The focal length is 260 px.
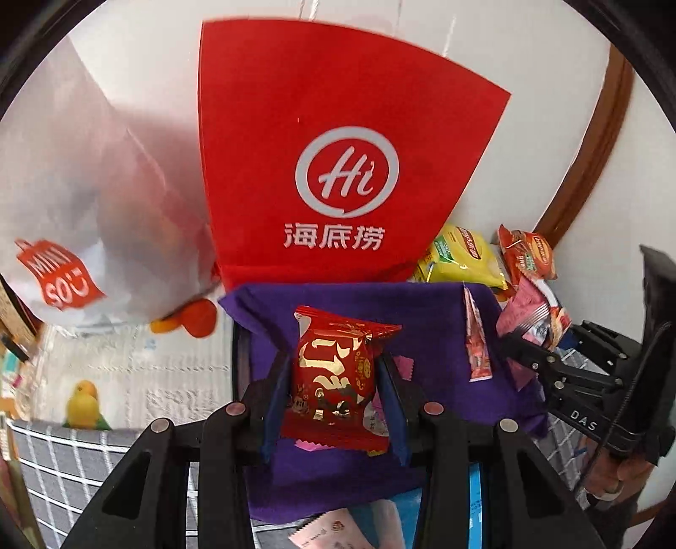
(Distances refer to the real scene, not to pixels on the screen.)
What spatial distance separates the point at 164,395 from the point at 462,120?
0.350 metres

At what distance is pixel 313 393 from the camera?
10.0 centimetres

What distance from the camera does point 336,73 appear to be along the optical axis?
11.9 cm

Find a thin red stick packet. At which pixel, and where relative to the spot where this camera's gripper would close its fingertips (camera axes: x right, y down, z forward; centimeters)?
[475, 338], offset (17.3, 2.0, 14.7)

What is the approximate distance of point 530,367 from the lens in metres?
0.138

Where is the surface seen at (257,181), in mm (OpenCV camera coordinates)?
(-57, -85, 178)

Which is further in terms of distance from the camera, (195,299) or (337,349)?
(195,299)

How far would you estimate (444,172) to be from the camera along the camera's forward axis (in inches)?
7.56

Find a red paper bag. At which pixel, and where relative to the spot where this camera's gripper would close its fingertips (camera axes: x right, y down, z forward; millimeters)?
[338, 169], offset (4, -130, 53)

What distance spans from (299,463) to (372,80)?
0.957 ft

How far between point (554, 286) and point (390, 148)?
2.043 ft

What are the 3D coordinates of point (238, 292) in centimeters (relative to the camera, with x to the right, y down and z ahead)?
(-9.0, -0.1, 23.6)

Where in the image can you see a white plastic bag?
(85, 203)

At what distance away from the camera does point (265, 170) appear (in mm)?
172

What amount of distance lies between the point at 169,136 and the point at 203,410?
296 mm

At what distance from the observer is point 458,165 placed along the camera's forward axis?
0.612ft

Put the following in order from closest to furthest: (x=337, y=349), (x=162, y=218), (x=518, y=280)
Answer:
(x=337, y=349) < (x=162, y=218) < (x=518, y=280)

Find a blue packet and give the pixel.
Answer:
(473,498)

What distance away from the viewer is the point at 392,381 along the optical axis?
91mm

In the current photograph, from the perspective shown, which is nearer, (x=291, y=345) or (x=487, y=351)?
(x=291, y=345)

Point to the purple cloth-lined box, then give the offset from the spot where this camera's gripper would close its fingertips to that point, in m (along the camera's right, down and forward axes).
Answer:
(423,313), offset (0.111, -0.011, 0.175)

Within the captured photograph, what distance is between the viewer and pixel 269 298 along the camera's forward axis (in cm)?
25.6
